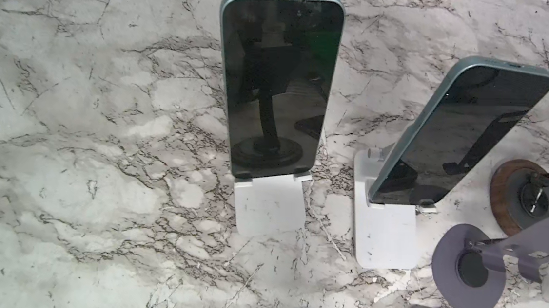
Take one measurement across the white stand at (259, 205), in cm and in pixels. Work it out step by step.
True span ≈ 6.5 cm
Edge pixels: (235, 208), (304, 202)
Apparent span = sqrt((304 - 235)^2 + (208 - 202)^2) = 69 px
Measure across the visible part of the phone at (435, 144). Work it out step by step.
True span ≈ 14.4 cm
Edge pixels: (378, 203), (515, 64)
Apparent span = sqrt((515 - 378)^2 + (203 - 64)^2) = 195 px
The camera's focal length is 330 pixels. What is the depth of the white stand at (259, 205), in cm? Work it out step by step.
Depth = focal length * true span / apparent span = 330 * 6.5 / 69 = 31.1 cm
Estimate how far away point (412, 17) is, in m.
0.41
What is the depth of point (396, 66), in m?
0.39
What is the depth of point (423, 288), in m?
0.33
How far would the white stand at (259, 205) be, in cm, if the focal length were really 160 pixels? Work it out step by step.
Depth = focal length * true span / apparent span = 160 * 6.5 / 69 = 15.1 cm
